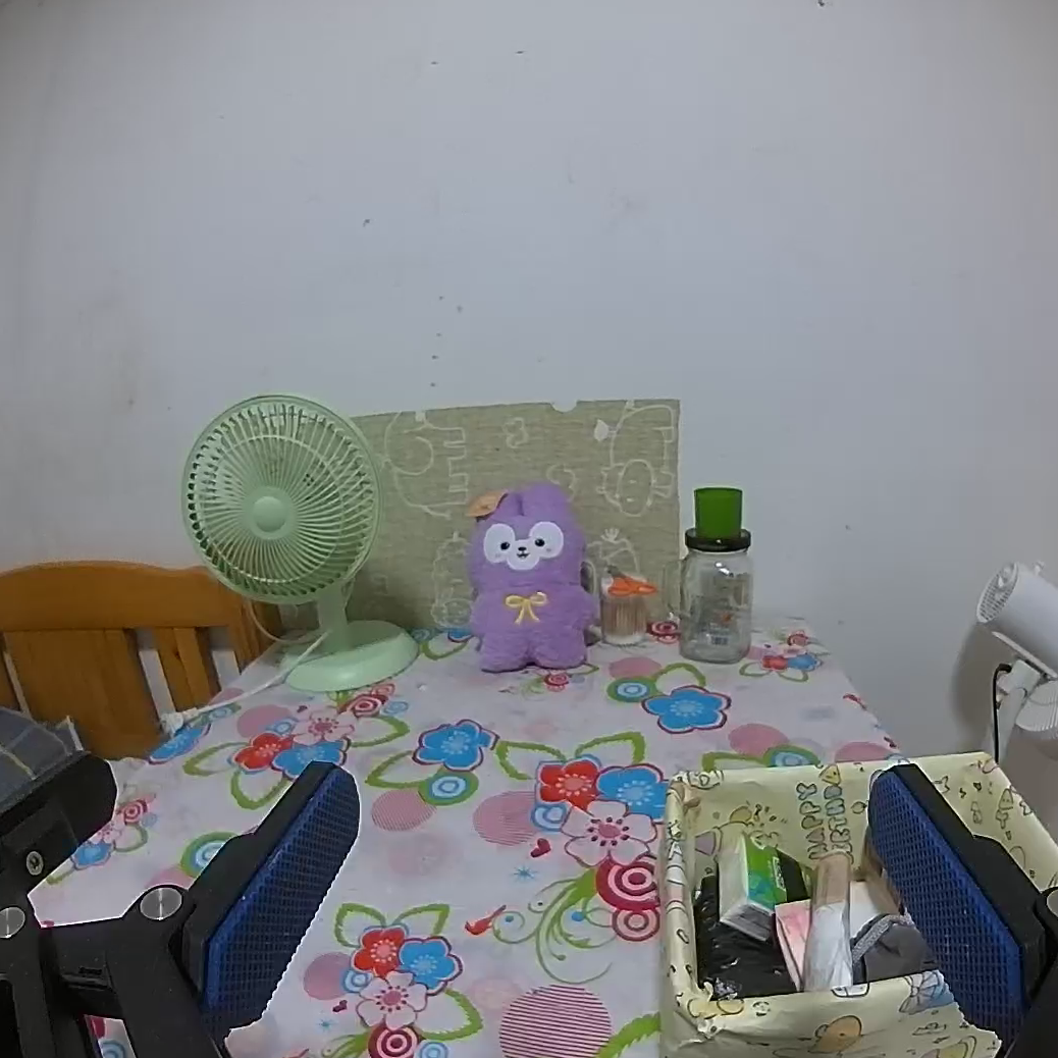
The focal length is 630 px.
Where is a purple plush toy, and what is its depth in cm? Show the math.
Pixel: (528, 613)
Opposite edges: (471, 578), (580, 575)
Size in pixels = sqrt((580 - 471)^2 + (578 - 575)^2) = 109 px
Real size ≈ 12.6 cm
Distance = focal length * real size / size in pixels = 630 * 12.6 / 109 = 72.8 cm
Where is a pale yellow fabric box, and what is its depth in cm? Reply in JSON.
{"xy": [885, 1032], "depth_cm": 18.6}
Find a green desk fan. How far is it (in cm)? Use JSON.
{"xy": [279, 484], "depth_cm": 54.1}
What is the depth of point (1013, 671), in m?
0.714
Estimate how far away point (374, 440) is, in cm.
75.7
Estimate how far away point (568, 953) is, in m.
0.325
